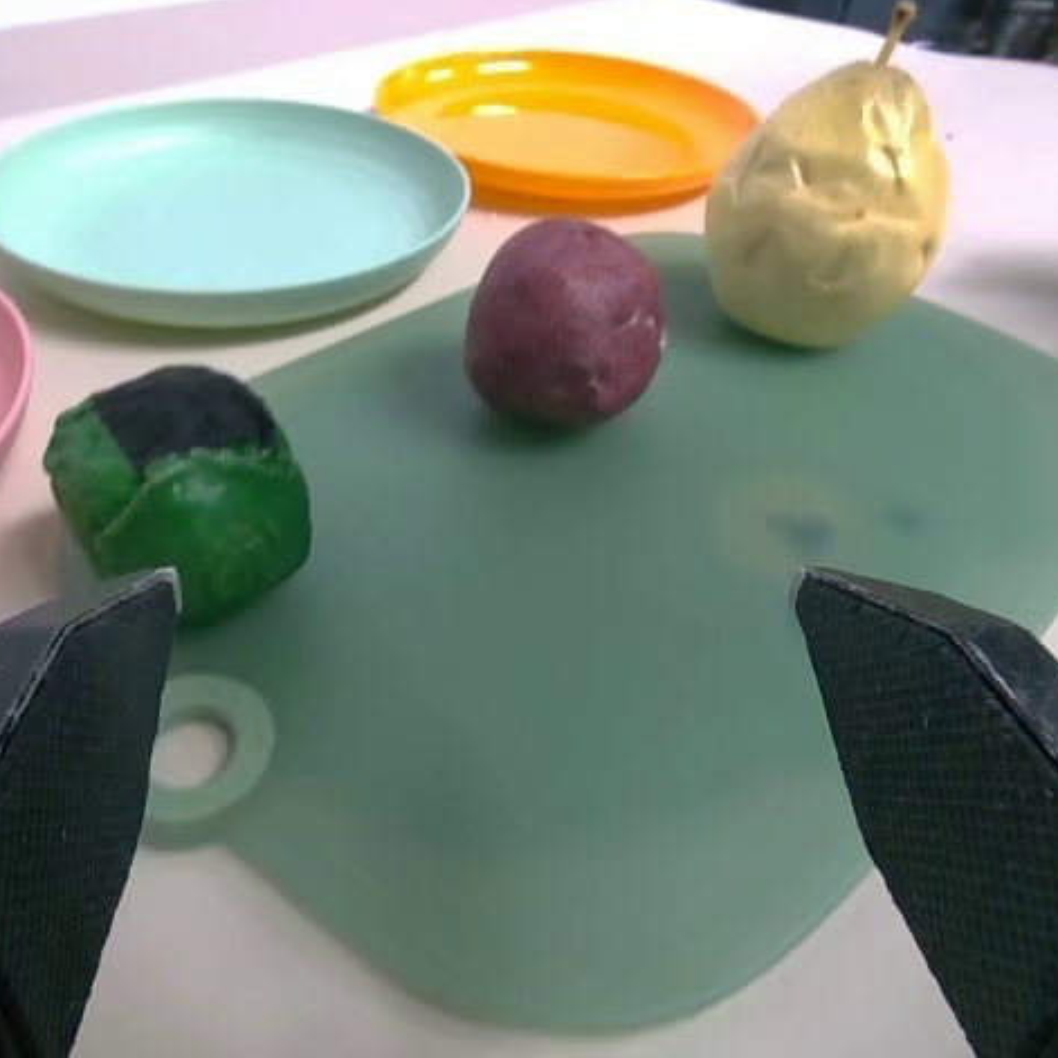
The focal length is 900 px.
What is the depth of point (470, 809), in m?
0.167
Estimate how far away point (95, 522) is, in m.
0.176
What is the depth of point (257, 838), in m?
0.161
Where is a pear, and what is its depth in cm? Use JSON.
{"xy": [827, 210], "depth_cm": 25.9}
